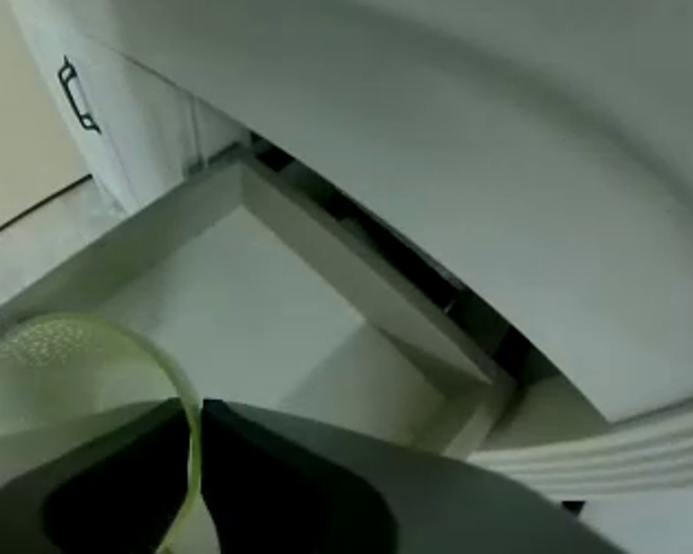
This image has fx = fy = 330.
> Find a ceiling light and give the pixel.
Can't see any ceiling light
> So how far away from us is the pale green translucent bowl in this picture?
9.3 cm
